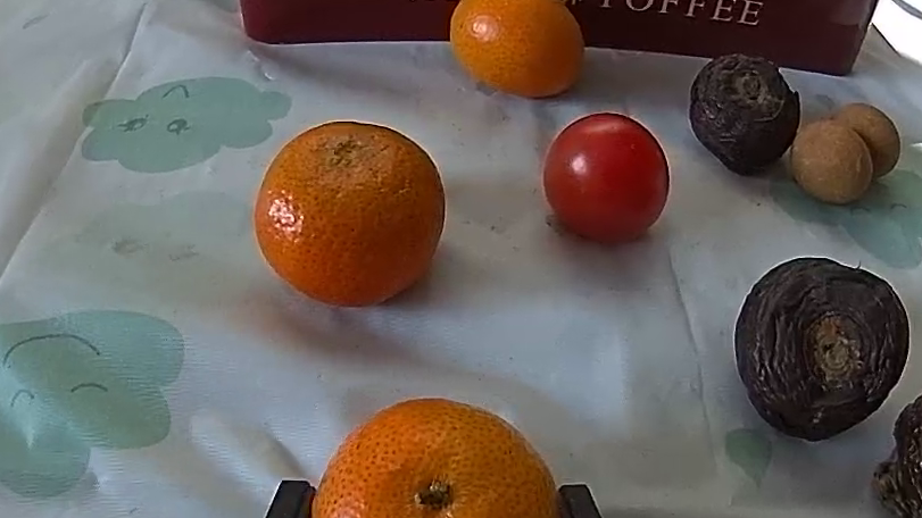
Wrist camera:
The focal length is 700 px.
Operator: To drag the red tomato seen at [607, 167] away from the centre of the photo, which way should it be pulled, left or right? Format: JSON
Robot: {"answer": "right"}
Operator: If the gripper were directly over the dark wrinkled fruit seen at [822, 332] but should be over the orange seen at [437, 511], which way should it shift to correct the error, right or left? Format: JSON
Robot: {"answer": "left"}
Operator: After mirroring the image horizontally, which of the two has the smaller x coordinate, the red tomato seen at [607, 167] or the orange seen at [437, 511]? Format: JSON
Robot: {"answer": "the red tomato"}
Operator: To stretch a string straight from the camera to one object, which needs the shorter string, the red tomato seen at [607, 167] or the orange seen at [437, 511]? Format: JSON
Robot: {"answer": "the orange"}
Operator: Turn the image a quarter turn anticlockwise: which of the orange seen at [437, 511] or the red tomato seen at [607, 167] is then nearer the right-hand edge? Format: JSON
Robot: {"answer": "the orange"}
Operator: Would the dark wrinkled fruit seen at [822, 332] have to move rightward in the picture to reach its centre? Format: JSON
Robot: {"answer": "no"}
